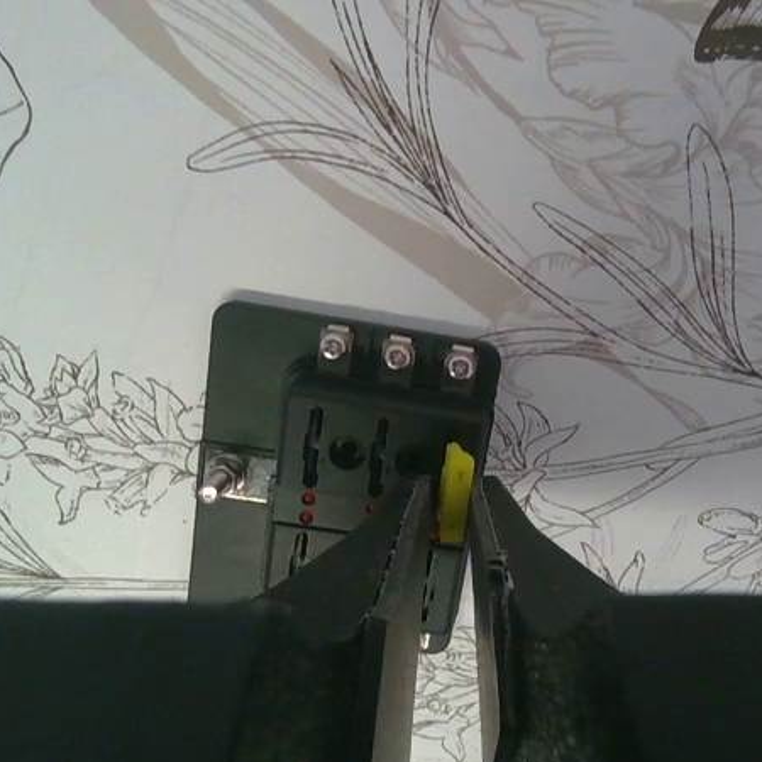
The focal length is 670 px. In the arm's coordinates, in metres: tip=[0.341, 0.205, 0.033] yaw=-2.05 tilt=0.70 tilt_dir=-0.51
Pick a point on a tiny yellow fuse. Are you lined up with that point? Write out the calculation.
Tiny yellow fuse: at (456, 481)
Going straight down, the gripper lands at: (433, 489)
Offset right in the image ≈ 0.004 m
Offset up in the image ≈ 0.002 m
Image right, in the arm's axes = (cos(yaw), sin(yaw)) = (cos(-2.05), sin(-2.05)) = (-0.461, -0.887)
Image up, in the arm's axes = (-sin(yaw), cos(yaw)) = (0.887, -0.461)
Move = offset right × image right + offset up × image up = 0.004 × (-0.461, -0.887) + 0.002 × (0.887, -0.461) = (0.000, -0.004) m
Goal = tip + move = (0.341, 0.205) + (0.000, -0.004) = (0.341, 0.201) m
Distance to move = √(0.000² + (-0.004)²) = 0.004 m
Lined up (within 0.02 m)? 0.004 < 0.02, so yes
